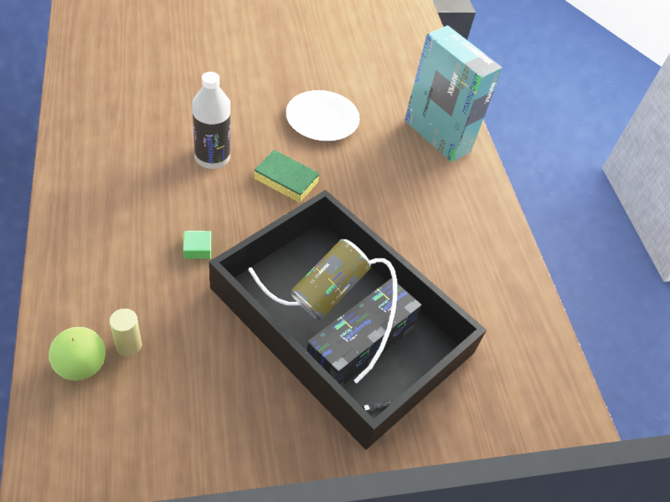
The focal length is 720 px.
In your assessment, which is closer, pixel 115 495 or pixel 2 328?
pixel 115 495

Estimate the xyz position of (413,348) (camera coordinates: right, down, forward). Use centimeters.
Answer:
(13.0, 16.2, 119.1)

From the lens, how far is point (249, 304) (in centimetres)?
112.7

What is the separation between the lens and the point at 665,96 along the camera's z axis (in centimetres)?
226.5

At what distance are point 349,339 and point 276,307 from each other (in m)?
0.165

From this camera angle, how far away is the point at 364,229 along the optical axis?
1.242 meters

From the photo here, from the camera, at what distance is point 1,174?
2282 mm

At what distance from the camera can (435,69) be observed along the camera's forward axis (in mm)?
1394

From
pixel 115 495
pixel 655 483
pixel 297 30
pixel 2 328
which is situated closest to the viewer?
pixel 655 483

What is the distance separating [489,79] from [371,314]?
0.516m

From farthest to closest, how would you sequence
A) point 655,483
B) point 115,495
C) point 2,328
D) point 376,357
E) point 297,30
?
point 2,328
point 297,30
point 376,357
point 115,495
point 655,483

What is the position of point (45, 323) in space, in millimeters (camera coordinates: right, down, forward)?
(-461, 115, 1142)

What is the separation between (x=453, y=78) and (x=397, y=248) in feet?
1.137

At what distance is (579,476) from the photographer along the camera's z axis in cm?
62.1

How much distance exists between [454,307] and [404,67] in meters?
0.714

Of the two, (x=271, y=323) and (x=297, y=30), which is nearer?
(x=271, y=323)

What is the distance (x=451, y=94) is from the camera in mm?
1389

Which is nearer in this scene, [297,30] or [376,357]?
[376,357]

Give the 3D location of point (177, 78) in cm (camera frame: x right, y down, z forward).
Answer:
(-33.9, -37.1, 153.8)

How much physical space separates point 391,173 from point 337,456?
60.4 centimetres

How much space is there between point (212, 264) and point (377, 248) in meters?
0.285

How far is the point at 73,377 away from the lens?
41.43 inches

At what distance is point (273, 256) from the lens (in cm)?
127.3
